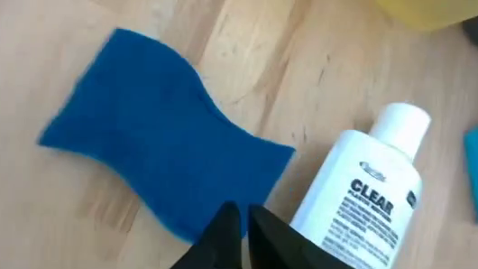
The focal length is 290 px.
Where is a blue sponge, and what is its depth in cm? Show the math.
Pixel: (155, 167)
Opposite edges: (79, 79), (263, 202)
Apparent size = √((263 - 79)² + (202 - 79)²) = 221 px
Actual size ≈ 10.9 cm
Distance = focal length · actual size / apparent size = 290 · 10.9 / 221 = 14.3 cm
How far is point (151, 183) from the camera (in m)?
0.144
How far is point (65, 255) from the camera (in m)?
0.137
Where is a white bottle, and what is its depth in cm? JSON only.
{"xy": [366, 212], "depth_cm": 13.6}
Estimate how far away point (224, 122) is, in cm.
15.5
